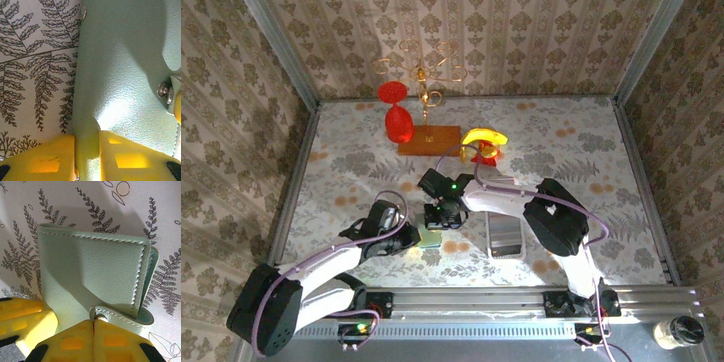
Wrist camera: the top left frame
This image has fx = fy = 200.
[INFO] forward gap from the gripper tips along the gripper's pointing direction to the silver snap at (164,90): 20 mm.
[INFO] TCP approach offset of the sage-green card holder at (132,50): 15 mm.
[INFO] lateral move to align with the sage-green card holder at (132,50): 20 mm to the right.
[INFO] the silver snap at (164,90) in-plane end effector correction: 41 mm to the right, 17 mm up.
